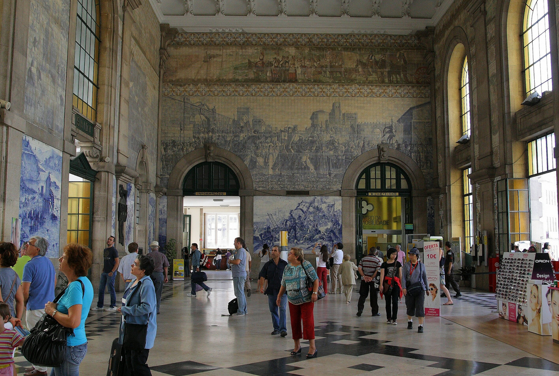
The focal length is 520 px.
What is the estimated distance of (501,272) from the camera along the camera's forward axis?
10.9m

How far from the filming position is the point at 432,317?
10898mm

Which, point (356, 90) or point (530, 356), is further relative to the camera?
point (356, 90)

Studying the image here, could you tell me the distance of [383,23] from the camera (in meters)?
23.3

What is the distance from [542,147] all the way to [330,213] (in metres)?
9.65

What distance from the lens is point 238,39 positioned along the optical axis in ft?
78.1

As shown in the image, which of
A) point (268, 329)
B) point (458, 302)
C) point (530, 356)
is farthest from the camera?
point (458, 302)

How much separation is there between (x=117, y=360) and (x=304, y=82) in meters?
20.1

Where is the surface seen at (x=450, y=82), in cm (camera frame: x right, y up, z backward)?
(736, 453, -2212)

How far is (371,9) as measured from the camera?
2302 centimetres

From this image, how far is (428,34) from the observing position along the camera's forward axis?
23.5 m

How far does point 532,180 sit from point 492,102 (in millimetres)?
3182

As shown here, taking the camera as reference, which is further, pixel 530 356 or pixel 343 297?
pixel 343 297

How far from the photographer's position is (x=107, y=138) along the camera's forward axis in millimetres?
15666

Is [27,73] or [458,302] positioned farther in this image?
[458,302]

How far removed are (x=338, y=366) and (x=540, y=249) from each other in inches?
411

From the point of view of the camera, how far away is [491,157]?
57.4 feet

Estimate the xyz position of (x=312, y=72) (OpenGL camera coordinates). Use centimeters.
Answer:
(150, 528, -2364)

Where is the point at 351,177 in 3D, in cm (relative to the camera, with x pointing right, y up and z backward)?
(325, 48, -2320)

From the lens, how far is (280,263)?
910cm

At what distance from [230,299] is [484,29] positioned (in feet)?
41.8

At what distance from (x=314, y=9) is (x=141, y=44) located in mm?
7816

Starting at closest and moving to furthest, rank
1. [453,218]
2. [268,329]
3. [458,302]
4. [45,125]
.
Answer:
[268,329] < [45,125] < [458,302] < [453,218]
